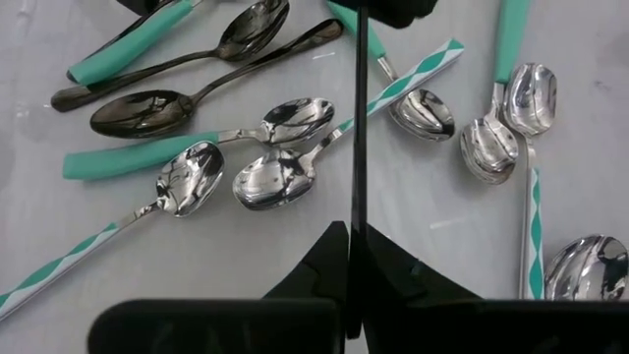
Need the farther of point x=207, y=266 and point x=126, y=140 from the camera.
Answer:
point x=126, y=140
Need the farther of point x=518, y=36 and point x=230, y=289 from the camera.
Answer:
point x=518, y=36
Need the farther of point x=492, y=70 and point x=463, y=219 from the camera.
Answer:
point x=492, y=70
